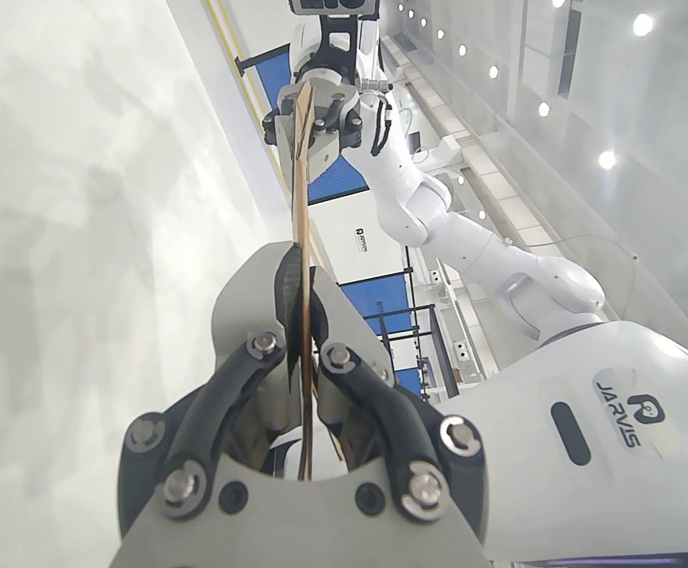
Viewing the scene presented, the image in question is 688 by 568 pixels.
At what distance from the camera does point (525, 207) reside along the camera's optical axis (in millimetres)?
5555

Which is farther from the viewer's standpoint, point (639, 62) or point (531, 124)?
point (531, 124)

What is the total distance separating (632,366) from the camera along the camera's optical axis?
15.32 inches

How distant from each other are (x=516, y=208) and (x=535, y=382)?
5923mm

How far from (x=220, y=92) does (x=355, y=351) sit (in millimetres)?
2557

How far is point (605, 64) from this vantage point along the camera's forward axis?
366.4 cm

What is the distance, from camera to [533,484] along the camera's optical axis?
38.7 cm

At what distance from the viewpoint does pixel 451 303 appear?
5371 mm

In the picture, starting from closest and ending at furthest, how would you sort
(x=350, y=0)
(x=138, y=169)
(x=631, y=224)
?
(x=350, y=0) < (x=138, y=169) < (x=631, y=224)

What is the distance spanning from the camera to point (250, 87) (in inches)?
105.86

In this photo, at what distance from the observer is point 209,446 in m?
0.06

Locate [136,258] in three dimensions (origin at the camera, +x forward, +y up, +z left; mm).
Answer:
(282, 24, 196)

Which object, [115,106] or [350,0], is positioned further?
[115,106]

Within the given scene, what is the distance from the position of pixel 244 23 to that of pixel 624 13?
3.90m

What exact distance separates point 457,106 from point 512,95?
125.7cm

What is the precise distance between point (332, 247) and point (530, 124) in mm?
3785

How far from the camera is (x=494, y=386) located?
0.49m

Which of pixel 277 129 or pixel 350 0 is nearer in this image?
pixel 350 0

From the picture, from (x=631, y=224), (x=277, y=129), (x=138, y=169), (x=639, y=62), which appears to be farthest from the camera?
(x=631, y=224)

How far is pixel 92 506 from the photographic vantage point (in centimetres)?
19.4

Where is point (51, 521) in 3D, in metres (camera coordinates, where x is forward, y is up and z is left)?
(0.164, -0.144, 0.174)

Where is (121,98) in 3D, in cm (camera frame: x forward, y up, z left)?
(28.8, 18.9, 22.5)

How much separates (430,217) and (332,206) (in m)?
3.27
